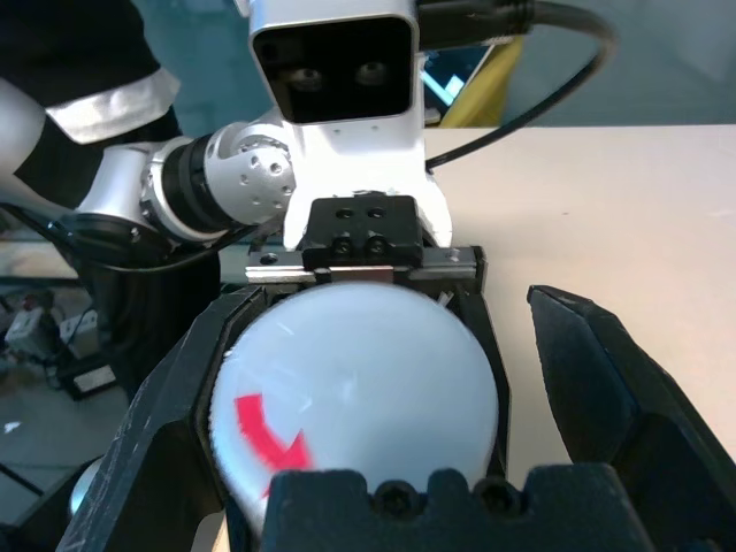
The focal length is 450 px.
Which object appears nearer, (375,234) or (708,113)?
(375,234)

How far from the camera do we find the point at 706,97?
3.884ft

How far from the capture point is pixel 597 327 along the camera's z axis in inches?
3.76

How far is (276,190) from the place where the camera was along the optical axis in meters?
0.25

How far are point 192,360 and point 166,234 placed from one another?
0.25 metres

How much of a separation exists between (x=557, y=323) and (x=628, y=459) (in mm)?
36

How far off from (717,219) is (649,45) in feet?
3.10

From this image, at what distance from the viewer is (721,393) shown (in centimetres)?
28.8

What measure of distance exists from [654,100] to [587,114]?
0.17 meters

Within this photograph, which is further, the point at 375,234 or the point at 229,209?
the point at 229,209

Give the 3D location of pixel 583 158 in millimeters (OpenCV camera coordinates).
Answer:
(285, -143, 566)

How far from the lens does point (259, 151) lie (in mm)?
242

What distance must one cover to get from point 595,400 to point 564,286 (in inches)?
12.62

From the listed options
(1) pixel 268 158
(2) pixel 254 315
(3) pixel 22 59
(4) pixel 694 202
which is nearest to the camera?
(2) pixel 254 315

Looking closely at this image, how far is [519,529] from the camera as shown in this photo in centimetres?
5.3

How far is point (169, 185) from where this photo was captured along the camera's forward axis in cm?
27.7

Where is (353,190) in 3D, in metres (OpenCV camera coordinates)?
(-0.001, -0.035, 0.197)

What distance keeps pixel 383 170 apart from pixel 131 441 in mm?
150

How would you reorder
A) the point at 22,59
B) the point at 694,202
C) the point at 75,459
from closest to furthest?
the point at 694,202 < the point at 22,59 < the point at 75,459

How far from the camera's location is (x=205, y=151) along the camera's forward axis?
0.26 meters

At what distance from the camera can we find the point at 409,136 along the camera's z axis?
187 millimetres

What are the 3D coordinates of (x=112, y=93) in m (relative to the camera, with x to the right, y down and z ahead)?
(-0.392, -0.286, 0.728)

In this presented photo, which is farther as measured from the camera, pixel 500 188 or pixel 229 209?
pixel 500 188
